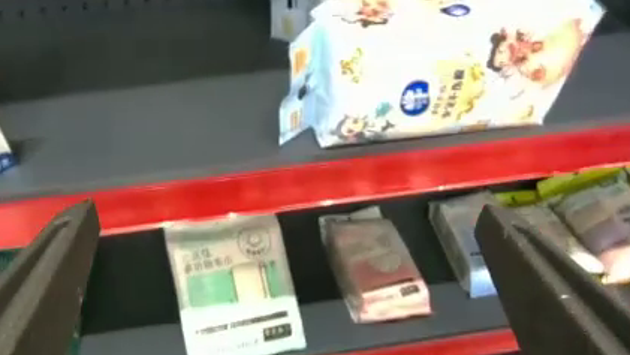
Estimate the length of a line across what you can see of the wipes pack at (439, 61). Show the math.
Physical span ~ 23.2 cm
Edge pixels: (291, 74), (579, 50)
Span in pixels = sqrt((579 - 291)**2 + (74 - 50)**2) = 289 px
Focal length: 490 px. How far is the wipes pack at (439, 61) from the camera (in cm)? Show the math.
Distance = focal length * physical span / span in pixels = 490 * 23.2 / 289 = 39.3 cm
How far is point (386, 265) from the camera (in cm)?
79.9
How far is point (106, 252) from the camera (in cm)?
85.8
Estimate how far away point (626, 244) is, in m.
0.80
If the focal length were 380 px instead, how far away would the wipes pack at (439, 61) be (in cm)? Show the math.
Distance = focal length * physical span / span in pixels = 380 * 23.2 / 289 = 30.5 cm
